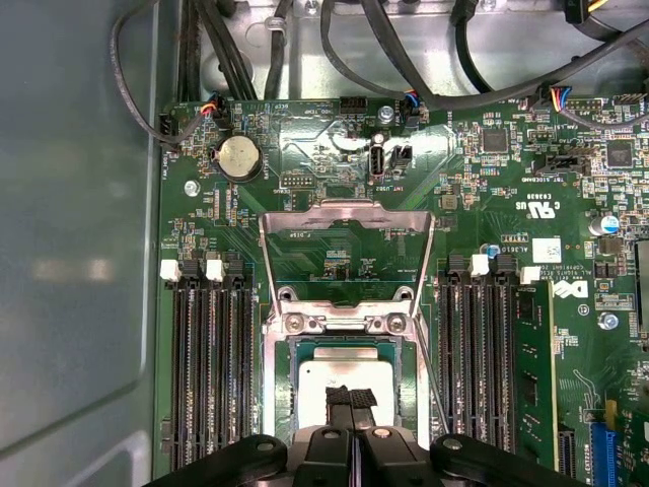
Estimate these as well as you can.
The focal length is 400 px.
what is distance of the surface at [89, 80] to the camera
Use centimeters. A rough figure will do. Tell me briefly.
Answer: Looks like 15 centimetres.
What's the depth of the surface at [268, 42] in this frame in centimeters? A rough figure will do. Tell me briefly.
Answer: The depth is 22 centimetres.
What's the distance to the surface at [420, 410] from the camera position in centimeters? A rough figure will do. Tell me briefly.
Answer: The surface at [420, 410] sits about 18 centimetres away.
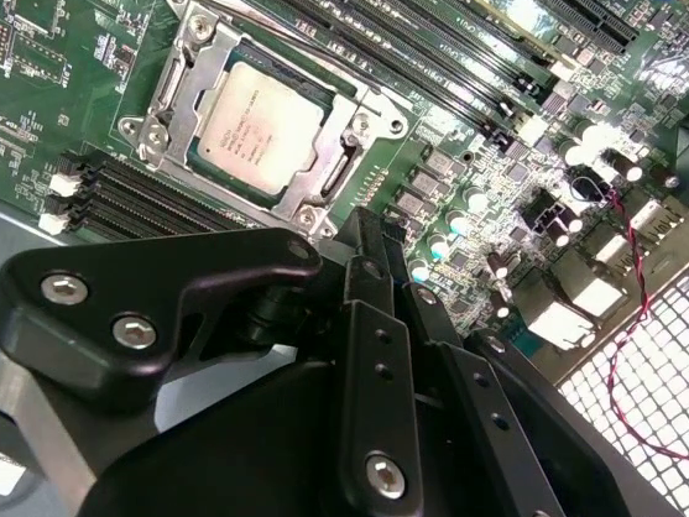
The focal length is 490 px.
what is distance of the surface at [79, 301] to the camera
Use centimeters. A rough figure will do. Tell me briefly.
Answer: Looks like 7 centimetres.
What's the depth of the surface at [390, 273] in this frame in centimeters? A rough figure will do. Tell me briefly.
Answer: The depth is 13 centimetres.
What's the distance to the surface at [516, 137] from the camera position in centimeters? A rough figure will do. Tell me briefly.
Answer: The surface at [516, 137] sits about 18 centimetres away.
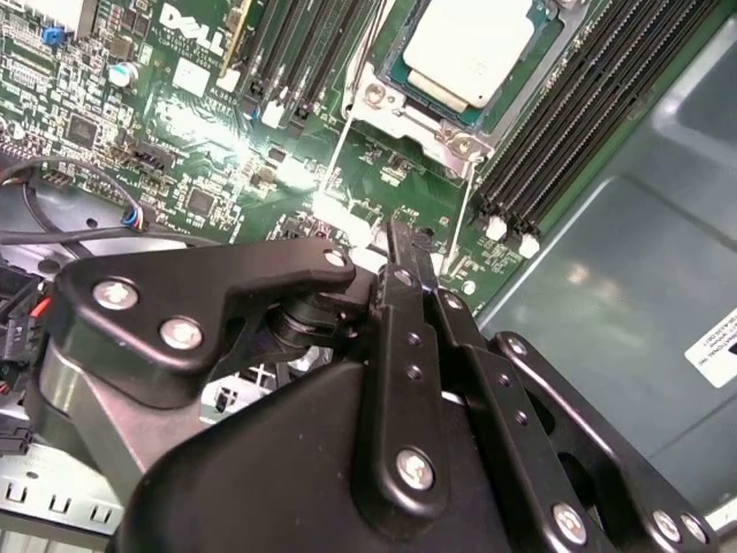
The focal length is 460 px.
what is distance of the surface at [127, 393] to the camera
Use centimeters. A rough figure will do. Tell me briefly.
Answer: Looks like 7 centimetres.
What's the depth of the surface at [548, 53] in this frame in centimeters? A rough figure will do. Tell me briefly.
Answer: The depth is 19 centimetres.
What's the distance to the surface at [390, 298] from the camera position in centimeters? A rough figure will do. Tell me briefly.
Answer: The surface at [390, 298] sits about 11 centimetres away.
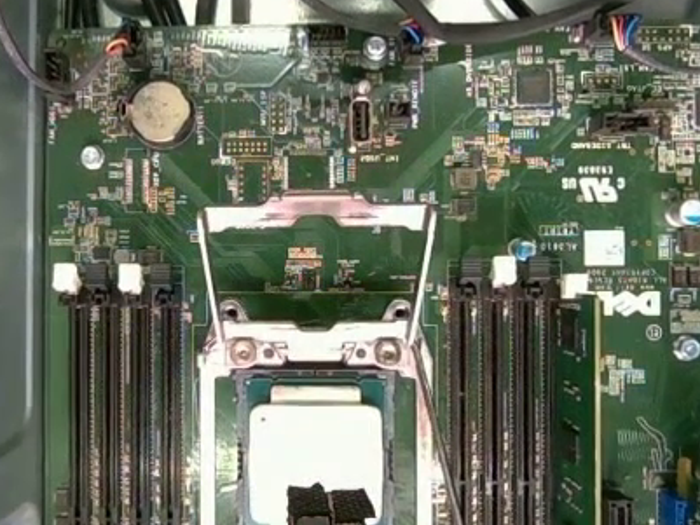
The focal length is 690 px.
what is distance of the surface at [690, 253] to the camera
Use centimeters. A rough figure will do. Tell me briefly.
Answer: Looks like 23 centimetres.
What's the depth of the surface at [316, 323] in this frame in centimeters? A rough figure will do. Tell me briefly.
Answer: The depth is 23 centimetres.
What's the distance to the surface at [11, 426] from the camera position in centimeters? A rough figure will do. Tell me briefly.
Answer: The surface at [11, 426] sits about 20 centimetres away.
